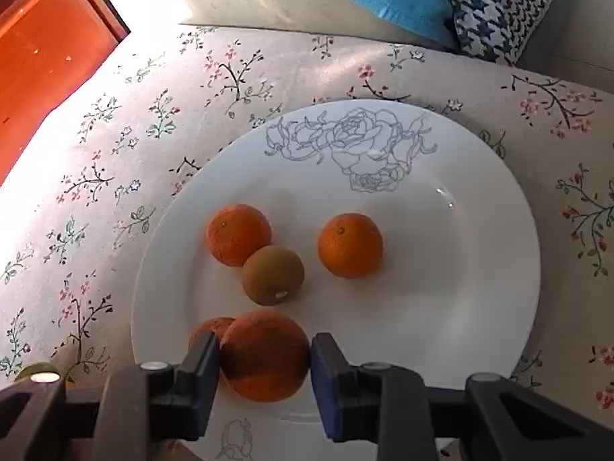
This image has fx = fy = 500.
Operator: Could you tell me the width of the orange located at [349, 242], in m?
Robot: 0.029
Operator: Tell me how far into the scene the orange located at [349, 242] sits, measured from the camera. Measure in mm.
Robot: 214
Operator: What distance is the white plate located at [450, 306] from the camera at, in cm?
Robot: 20.2
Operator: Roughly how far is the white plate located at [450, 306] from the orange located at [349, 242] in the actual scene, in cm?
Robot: 5.2
